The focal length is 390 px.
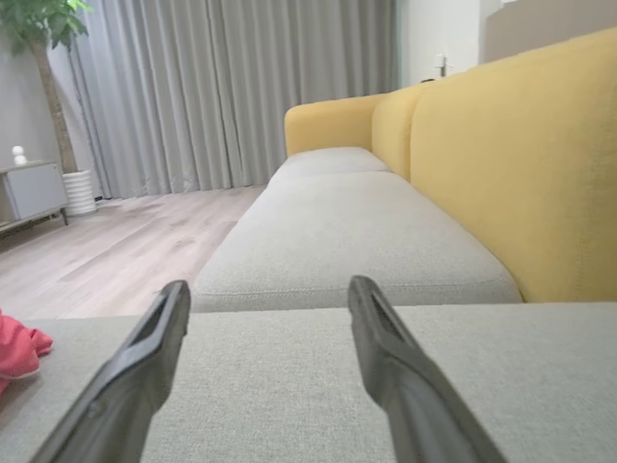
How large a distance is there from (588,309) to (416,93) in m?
1.350

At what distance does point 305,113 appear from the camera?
9.428 ft

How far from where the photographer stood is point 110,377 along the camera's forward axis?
0.231ft

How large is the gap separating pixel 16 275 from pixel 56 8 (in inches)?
85.65

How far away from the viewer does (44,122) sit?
10.328ft

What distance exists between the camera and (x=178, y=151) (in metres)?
3.777

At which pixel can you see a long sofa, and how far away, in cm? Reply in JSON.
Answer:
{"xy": [351, 245], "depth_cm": 73.9}

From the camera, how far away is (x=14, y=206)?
7.795ft

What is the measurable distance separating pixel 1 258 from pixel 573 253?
8.851ft

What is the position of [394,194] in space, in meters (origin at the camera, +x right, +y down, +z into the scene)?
(0.237, -0.100, 1.147)

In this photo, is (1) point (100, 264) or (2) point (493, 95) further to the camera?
(1) point (100, 264)

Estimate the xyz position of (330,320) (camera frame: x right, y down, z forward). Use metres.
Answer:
(0.025, 0.102, 0.447)

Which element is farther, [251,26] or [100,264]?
[251,26]

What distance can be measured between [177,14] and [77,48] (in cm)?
100.6

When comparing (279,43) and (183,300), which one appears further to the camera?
(279,43)

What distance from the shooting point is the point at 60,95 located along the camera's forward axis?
3207mm

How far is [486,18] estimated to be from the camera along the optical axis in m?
1.684

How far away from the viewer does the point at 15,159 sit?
271.0 cm
